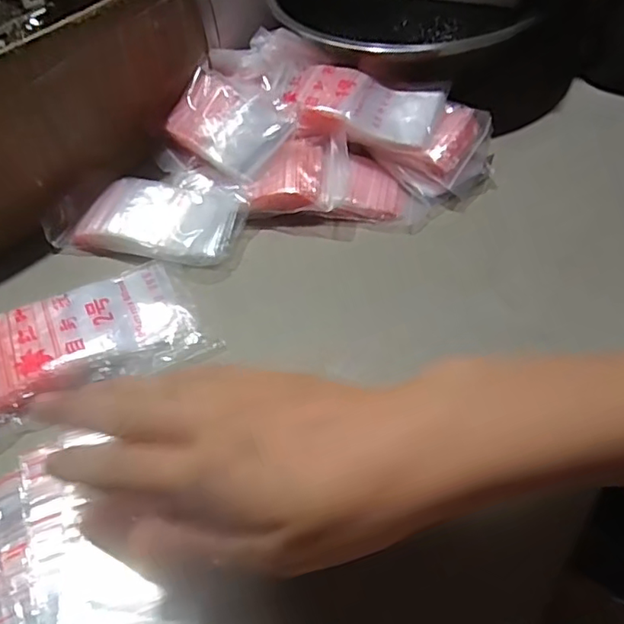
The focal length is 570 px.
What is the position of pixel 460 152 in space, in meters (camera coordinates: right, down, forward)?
(0.106, -0.114, 0.413)

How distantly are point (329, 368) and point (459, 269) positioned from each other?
0.113 metres

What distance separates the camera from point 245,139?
42.2cm

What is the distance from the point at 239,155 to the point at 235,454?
0.269 meters

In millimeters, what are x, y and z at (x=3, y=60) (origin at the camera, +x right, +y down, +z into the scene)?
(-191, -155, 356)

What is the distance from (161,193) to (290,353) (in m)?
0.165

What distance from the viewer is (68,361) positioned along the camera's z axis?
0.330m

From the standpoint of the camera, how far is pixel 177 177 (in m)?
0.443

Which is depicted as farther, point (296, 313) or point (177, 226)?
point (177, 226)

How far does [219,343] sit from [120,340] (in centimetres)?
5.9

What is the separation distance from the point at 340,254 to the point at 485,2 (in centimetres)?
24.2

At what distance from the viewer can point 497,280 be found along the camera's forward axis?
0.364 m

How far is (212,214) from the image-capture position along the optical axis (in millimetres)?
402

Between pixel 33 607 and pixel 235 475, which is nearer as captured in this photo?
pixel 235 475

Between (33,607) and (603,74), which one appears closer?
(33,607)

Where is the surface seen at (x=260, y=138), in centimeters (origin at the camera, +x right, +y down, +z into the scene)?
(-3.8, -12.7, 42.1)

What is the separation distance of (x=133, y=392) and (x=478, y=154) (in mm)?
303

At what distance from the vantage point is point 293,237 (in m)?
0.410

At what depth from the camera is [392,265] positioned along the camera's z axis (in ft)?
1.241

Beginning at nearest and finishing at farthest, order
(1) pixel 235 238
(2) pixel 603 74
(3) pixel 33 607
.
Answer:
(3) pixel 33 607
(1) pixel 235 238
(2) pixel 603 74

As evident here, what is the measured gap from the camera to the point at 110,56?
0.407 metres

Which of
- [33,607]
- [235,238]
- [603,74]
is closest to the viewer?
[33,607]

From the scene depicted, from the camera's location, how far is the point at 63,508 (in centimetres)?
27.8
